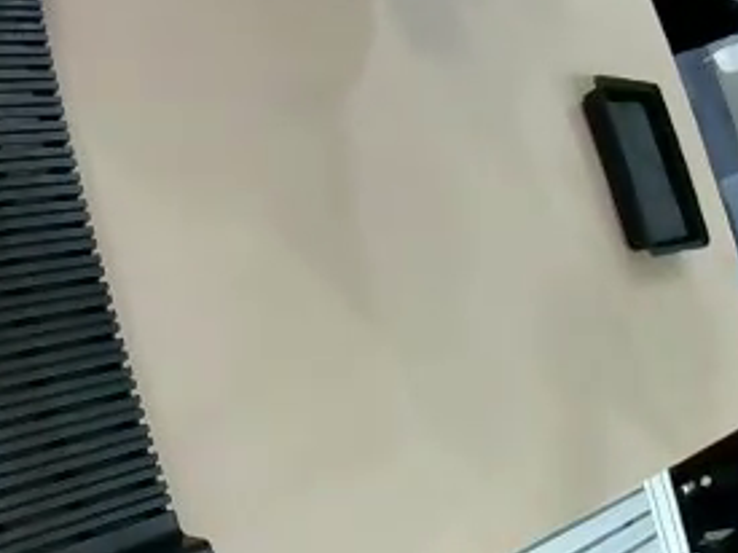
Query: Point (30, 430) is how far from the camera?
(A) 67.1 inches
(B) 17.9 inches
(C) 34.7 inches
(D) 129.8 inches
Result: B
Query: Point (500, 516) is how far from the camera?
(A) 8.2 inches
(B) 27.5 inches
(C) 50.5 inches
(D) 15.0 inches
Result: B
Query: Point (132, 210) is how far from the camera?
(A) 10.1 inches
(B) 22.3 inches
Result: B
